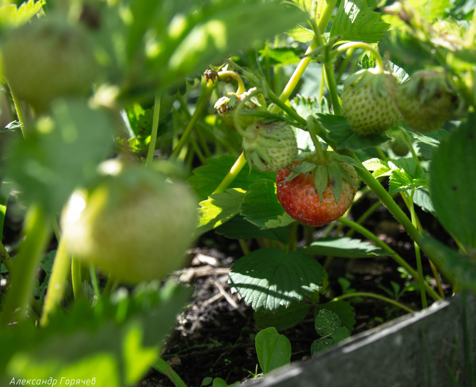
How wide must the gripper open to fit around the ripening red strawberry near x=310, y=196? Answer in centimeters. Roughly 2.6 centimeters
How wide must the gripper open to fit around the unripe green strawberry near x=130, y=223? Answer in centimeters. Roughly 2.8 centimeters
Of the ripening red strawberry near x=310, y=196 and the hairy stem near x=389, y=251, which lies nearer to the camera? The ripening red strawberry
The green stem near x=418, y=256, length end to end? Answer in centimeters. Roughly 4.6 centimeters
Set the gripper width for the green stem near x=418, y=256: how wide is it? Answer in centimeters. Roughly 0.2 centimeters
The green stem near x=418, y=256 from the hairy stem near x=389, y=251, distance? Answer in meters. Roughly 0.013 meters
